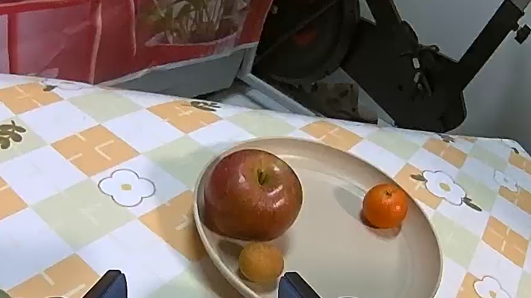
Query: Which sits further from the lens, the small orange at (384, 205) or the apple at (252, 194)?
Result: small orange
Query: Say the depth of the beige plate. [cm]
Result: 32.7
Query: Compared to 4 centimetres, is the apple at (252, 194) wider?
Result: Yes
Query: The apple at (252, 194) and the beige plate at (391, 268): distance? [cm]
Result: 13.5
